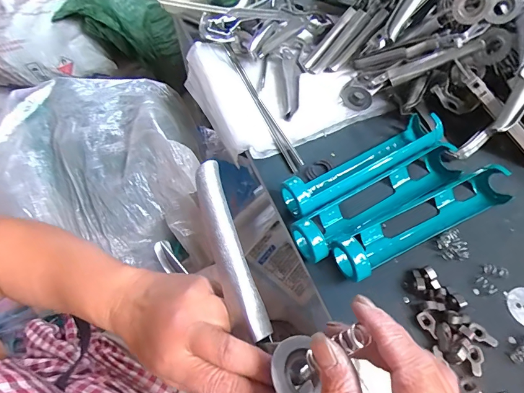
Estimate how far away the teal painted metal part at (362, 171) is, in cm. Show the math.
Edge pixels: (284, 203), (439, 117)
True size ≈ 24.4 cm
Size in pixels = sqrt((439 - 284)^2 + (203 - 117)^2) = 177 px
Focal length ≈ 350 px
Distance = focal length * true size / size in pixels = 350 * 24.4 / 177 = 48.2 cm
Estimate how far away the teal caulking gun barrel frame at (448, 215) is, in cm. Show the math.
Edge pixels: (337, 265), (510, 172)
True size ≈ 24.5 cm
Size in pixels = sqrt((510 - 337)^2 + (265 - 172)^2) = 196 px
Distance = focal length * true size / size in pixels = 350 * 24.5 / 196 = 43.8 cm
